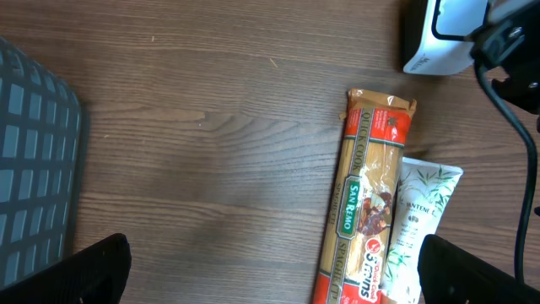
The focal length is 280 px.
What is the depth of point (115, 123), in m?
0.374
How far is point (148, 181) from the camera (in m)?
0.371
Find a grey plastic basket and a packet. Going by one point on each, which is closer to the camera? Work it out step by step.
Grey plastic basket: at (42, 114), depth ≈ 27.1 cm
Packet: at (380, 112), depth ≈ 36.2 cm
Comparison: 27.1 < 36.2
Answer: grey plastic basket
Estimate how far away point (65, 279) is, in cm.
6.5
